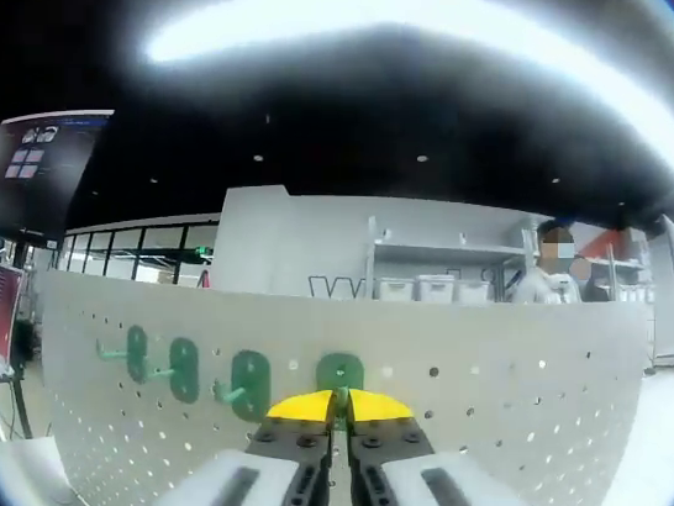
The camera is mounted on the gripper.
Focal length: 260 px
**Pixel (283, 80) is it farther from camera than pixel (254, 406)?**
Yes.

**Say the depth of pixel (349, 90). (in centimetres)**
Roughly 179.0 centimetres.

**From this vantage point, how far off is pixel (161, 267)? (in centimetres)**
Roughly 357.2 centimetres.

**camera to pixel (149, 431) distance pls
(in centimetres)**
Roughly 12.4 centimetres.

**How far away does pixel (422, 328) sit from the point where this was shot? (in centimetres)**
Roughly 13.2 centimetres.

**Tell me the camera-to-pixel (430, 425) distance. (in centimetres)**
Roughly 11.5 centimetres.

